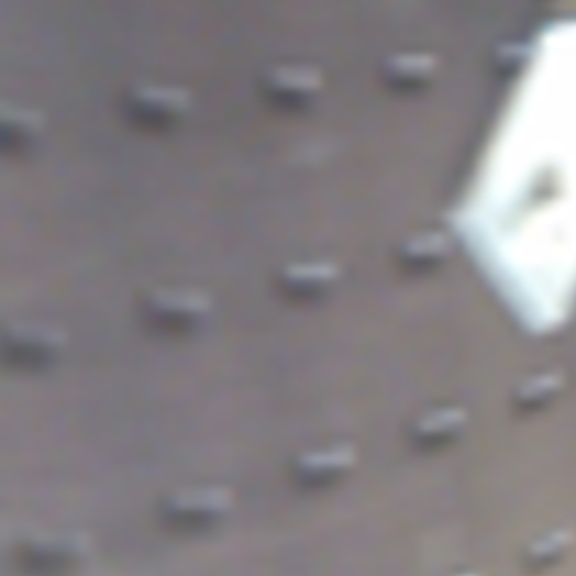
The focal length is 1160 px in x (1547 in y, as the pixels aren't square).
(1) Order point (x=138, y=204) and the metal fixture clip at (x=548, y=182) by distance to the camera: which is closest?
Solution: point (x=138, y=204)
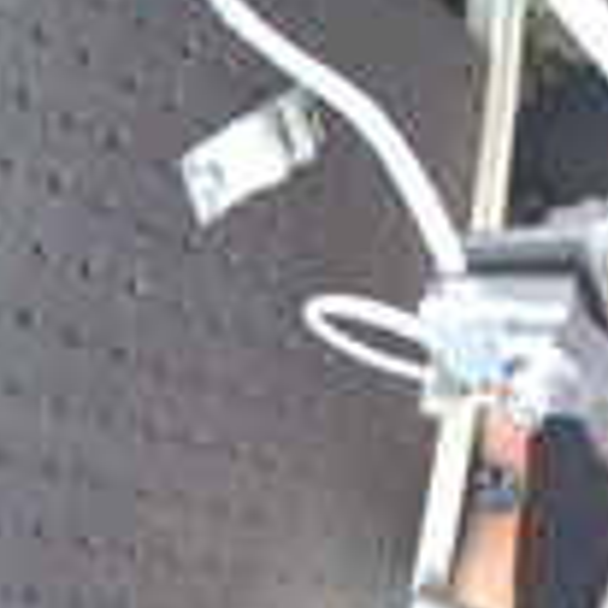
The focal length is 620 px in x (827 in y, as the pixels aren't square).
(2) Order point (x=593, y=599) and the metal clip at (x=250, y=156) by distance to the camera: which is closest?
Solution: metal clip at (x=250, y=156)
